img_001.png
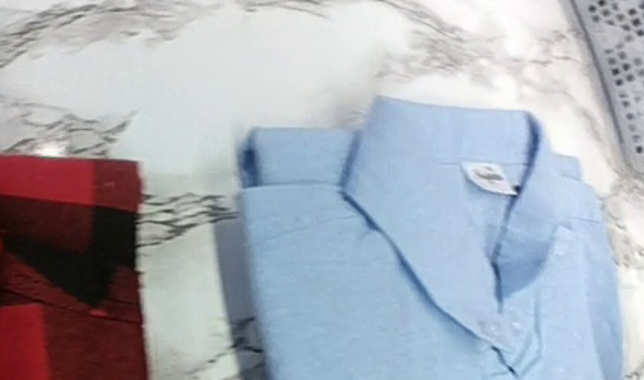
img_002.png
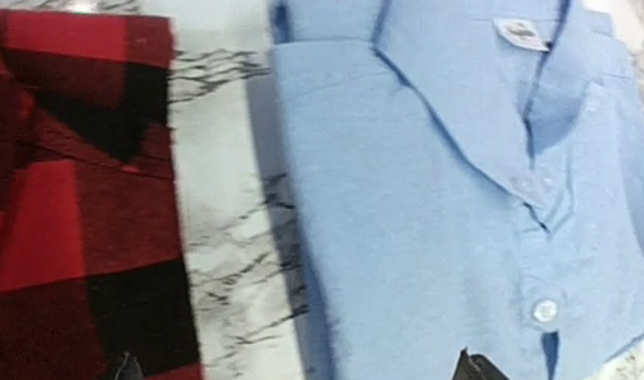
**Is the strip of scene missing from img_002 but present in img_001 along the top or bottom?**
top

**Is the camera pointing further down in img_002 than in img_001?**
yes

